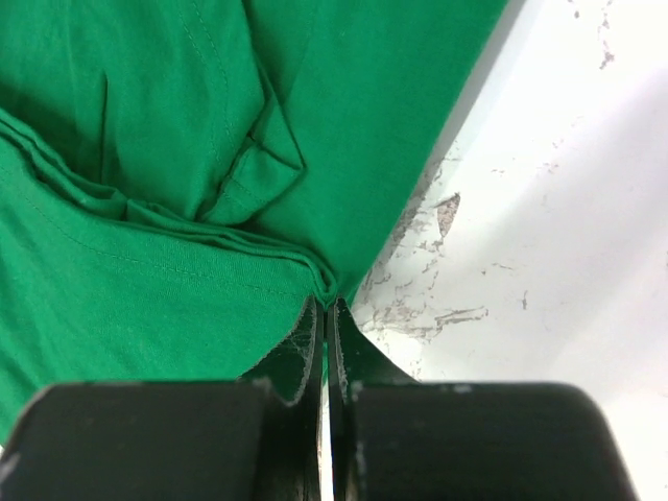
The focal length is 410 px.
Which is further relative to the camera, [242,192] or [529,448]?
[242,192]

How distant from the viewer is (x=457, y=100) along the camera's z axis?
13.2 centimetres

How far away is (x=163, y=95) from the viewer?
0.157 m

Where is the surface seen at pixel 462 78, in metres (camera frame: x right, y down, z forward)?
(0.041, -0.054, 0.128)

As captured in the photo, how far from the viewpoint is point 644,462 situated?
14.1cm

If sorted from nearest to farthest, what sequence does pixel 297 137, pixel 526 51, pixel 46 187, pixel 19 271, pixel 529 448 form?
1. pixel 529 448
2. pixel 526 51
3. pixel 297 137
4. pixel 46 187
5. pixel 19 271

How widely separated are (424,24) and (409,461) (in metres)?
0.129

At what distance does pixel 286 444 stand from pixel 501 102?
12.1 centimetres

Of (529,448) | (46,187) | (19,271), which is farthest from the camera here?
(19,271)

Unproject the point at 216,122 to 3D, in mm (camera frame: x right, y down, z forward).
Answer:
(-42, -47, 149)

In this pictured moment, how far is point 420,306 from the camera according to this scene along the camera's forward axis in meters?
0.153

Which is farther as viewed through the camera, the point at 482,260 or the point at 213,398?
the point at 482,260

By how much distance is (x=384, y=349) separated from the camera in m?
0.162

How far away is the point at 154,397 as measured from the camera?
34mm

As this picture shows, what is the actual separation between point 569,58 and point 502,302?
79 millimetres

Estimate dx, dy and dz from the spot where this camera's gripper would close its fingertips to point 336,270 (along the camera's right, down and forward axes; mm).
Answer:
(4, -14, 4)

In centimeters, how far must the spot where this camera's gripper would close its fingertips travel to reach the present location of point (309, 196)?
4.1

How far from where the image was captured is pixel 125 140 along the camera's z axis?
0.549 ft

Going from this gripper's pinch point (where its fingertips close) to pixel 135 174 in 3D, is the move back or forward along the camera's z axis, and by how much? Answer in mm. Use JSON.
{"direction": "forward", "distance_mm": 20}

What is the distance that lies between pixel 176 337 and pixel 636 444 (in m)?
0.181

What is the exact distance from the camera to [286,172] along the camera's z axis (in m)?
0.147

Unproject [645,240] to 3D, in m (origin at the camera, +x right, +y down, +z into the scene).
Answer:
(0.097, -0.003, 0.125)

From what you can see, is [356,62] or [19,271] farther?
[19,271]

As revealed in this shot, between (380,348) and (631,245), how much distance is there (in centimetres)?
9.2

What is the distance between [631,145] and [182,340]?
0.181m

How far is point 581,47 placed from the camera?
0.387ft

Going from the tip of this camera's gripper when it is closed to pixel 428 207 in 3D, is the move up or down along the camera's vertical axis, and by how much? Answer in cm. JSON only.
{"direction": "up", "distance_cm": 3.6}
